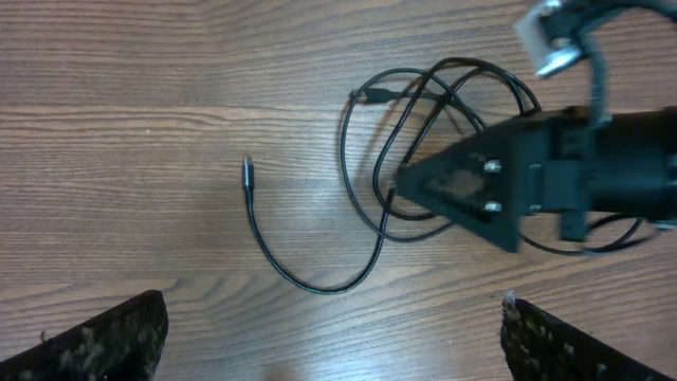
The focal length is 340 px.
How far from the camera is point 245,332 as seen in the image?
13.12 inches

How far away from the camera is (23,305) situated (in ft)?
1.018

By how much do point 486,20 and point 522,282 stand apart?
28.0 cm

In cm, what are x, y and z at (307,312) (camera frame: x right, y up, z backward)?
(-3.2, -12.0, -34.0)

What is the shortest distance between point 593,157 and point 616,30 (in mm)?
310

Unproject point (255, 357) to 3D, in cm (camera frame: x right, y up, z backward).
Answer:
(-8.2, -16.2, -33.4)

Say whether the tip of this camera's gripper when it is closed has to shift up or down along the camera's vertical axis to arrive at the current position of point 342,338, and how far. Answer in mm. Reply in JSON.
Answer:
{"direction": "down", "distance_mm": 114}

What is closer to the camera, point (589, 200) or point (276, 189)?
point (589, 200)

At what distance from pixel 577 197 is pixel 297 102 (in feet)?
0.810

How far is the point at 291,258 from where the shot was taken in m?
0.337

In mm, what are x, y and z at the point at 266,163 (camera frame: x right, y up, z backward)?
(-71, 27, -333)

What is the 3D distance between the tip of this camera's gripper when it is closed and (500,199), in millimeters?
120

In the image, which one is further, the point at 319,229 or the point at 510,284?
the point at 510,284

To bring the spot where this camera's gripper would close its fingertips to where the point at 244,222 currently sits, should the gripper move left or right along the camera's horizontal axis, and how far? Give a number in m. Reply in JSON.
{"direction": "left", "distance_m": 0.090}

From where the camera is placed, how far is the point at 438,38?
0.352m

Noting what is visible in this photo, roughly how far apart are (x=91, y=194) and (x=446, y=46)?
0.375 m

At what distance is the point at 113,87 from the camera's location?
0.316 m

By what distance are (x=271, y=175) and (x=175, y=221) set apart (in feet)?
0.329

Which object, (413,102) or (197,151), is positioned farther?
(413,102)

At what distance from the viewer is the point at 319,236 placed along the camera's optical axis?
13.40 inches

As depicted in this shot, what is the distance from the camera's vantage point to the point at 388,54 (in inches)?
13.64

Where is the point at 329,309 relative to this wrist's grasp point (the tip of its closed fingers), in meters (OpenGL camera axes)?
(-0.009, -0.084, -0.247)

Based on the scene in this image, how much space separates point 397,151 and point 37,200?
339 mm

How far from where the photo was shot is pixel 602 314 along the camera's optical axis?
379 millimetres

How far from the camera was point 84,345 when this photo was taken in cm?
6.5
